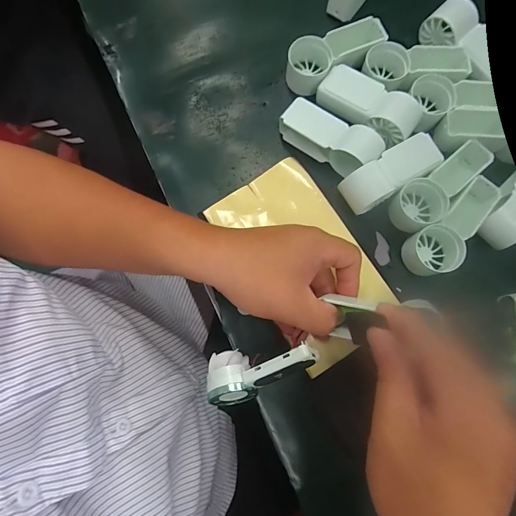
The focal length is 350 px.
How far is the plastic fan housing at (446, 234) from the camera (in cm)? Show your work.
Endpoints: (407, 269), (498, 188)
Real span ≈ 10.5 cm
Span in pixels = sqrt((498 - 407)^2 + (269 - 188)^2) = 122 px
Distance = focal length * real span / span in pixels = 350 * 10.5 / 122 = 30.1 cm
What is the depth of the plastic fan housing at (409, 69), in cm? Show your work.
Endpoints: (363, 63), (471, 71)
Real span ≈ 10.2 cm
Span in pixels = sqrt((471 - 363)^2 + (71 - 63)^2) = 108 px
Distance = focal length * real span / span in pixels = 350 * 10.2 / 108 = 33.1 cm
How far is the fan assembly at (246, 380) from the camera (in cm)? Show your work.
Endpoints: (207, 376), (316, 361)
Real span ≈ 8.3 cm
Span in pixels = sqrt((316 - 207)^2 + (376 - 361)^2) = 110 px
Distance = focal length * real span / span in pixels = 350 * 8.3 / 110 = 26.4 cm
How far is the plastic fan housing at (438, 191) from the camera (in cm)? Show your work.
Endpoints: (396, 228), (481, 144)
Real span ≈ 10.5 cm
Span in pixels = sqrt((481 - 396)^2 + (228 - 144)^2) = 120 px
Distance = focal length * real span / span in pixels = 350 * 10.5 / 120 = 30.6 cm
